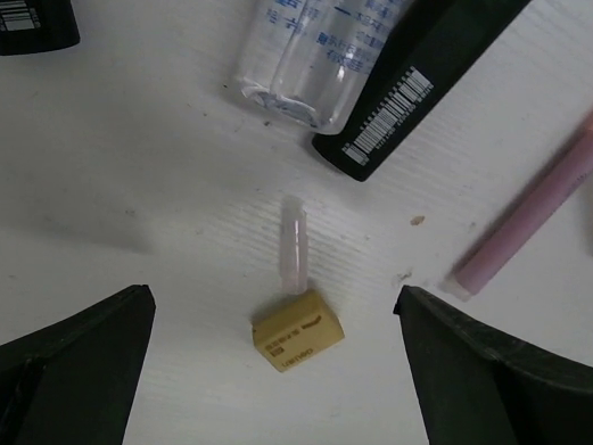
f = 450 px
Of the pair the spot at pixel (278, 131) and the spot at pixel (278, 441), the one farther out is the spot at pixel (278, 441).
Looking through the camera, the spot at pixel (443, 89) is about 13.8 cm away.
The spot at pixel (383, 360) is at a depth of 21.0 cm.
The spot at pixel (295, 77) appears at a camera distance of 12.4 cm.
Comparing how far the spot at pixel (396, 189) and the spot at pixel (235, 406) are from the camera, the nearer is the spot at pixel (396, 189).
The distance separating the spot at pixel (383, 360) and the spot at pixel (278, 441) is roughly 7.3 cm.
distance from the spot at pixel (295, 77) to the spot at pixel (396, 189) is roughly 6.3 cm
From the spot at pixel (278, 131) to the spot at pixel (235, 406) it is 13.6 cm.
